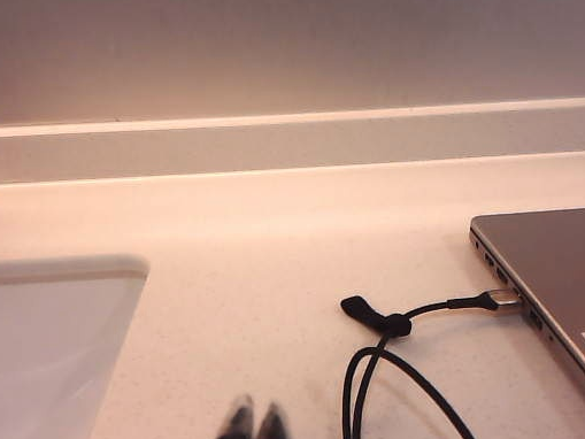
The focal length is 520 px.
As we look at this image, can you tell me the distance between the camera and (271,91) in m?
0.499

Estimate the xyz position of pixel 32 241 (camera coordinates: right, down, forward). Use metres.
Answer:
(-0.200, 0.017, 0.410)

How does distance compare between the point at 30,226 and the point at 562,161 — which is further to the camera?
the point at 562,161

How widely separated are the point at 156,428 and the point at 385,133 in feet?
1.172

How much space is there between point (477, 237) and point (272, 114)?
9.64 inches

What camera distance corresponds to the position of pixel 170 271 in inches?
14.21

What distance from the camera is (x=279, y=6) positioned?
0.462m

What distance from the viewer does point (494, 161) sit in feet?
1.697

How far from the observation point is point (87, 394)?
0.874ft

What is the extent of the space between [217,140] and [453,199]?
0.741 ft

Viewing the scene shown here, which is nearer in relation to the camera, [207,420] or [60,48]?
[207,420]

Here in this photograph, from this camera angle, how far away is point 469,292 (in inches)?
12.67

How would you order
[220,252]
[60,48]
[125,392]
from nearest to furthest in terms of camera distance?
[125,392] < [220,252] < [60,48]

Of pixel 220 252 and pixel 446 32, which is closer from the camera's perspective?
pixel 220 252

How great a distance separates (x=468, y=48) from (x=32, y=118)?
1.363 ft

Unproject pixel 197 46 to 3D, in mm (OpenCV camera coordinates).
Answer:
(-86, -157, 475)

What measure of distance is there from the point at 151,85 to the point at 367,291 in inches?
11.63

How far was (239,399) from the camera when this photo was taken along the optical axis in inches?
9.94

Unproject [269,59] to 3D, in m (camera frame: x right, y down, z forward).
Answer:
(-0.021, -0.149, 0.484)

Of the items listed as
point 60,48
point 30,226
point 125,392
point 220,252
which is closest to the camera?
point 125,392

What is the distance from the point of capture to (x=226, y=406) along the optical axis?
249 millimetres

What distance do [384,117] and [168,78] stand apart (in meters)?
0.207

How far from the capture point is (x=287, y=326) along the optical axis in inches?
11.82
